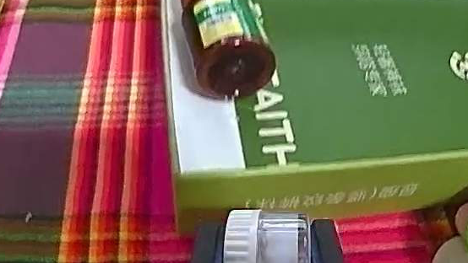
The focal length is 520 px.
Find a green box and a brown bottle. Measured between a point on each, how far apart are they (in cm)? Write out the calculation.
Green box: pixel (428, 140), depth ≈ 20.5 cm
Brown bottle: pixel (231, 52), depth ≈ 19.1 cm
Offset across the image ≈ 8.7 cm
Depth offset = 20.5 - 19.1 = 1.4 cm
Distance = √(offset across the image² + depth offset²) = √(8.7² + 1.4²) = 8.8 cm
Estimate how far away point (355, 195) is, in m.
0.17
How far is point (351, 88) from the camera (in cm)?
22.0
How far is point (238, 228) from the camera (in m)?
0.11
